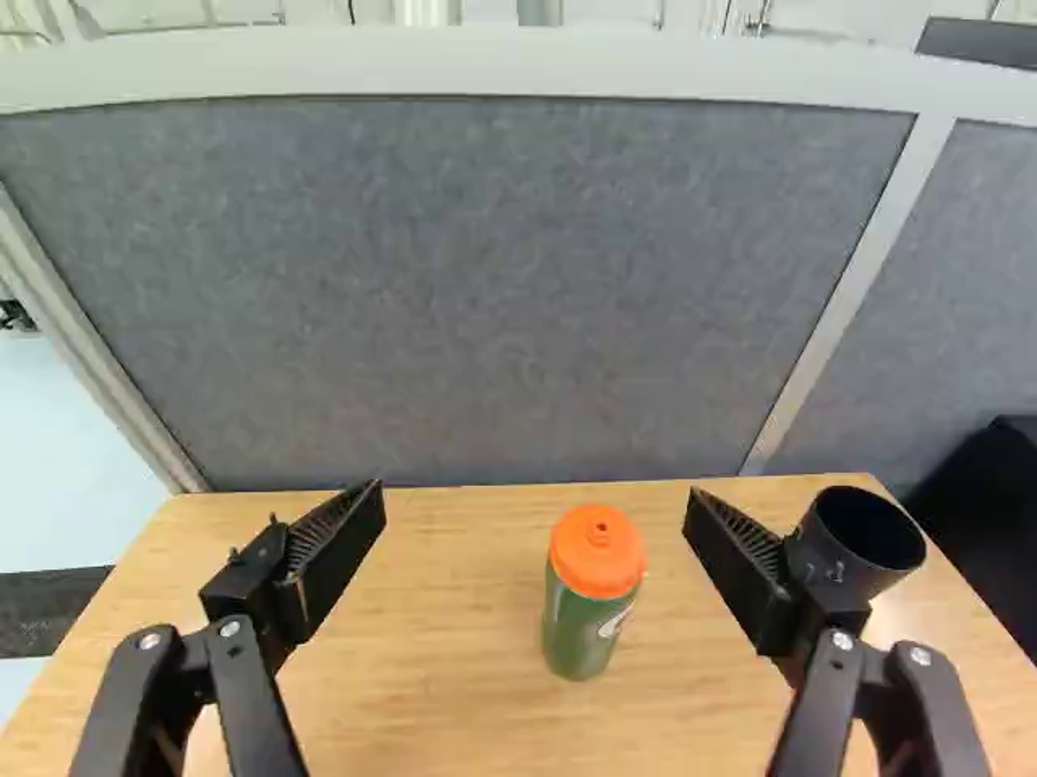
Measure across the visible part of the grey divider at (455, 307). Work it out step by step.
Physical size: about 47.2 cm
Edge pixels: (455, 99), (455, 481)
Apparent size = 481 - 99 = 382 px
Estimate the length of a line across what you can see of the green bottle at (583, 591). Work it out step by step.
Physical size: about 6.5 cm
Edge pixels: (546, 585), (632, 599)
Apparent size = sqrt((632 - 546)^2 + (599 - 585)^2) = 87 px
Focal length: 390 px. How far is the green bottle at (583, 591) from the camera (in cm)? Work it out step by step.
Distance = focal length * physical size / apparent size = 390 * 6.5 / 87 = 29.1 cm
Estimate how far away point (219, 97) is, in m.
0.302
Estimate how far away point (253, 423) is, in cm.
51.7
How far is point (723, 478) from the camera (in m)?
0.606
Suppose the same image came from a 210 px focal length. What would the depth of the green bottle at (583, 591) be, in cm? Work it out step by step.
Distance = focal length * physical size / apparent size = 210 * 6.5 / 87 = 15.7 cm
